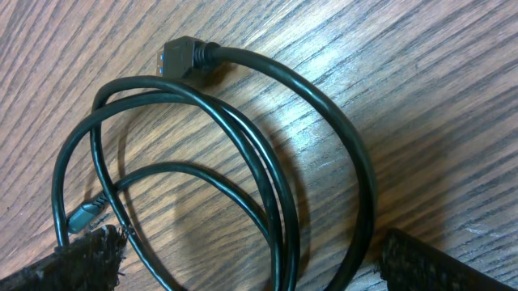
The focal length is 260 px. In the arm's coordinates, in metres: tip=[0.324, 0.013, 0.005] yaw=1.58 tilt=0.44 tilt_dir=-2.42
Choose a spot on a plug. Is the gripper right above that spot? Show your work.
Plug: at (186, 63)
Spot straight below the gripper: (263, 230)
Gap right in the image ~ -0.032 m
Gap up in the image ~ 0.066 m
Image right, in the arm's axes = (cos(yaw), sin(yaw)) = (cos(1.58), sin(1.58)) = (-0.009, 1.000)
Image up, in the arm's axes = (-sin(yaw), cos(yaw)) = (-1.000, -0.009)
Move = gap right * image right + gap up * image up = -0.032 * (-0.009, 1.000) + 0.066 * (-1.000, -0.009) = (-0.066, -0.033) m
New position = tip + move = (0.324, 0.013) + (-0.066, -0.033) = (0.258, -0.020) m
Length of the move = sqrt((-0.066)**2 + (-0.033)**2) = 0.074 m
Lined up (within 0.02 m)? 0.074 >= 0.02, so no
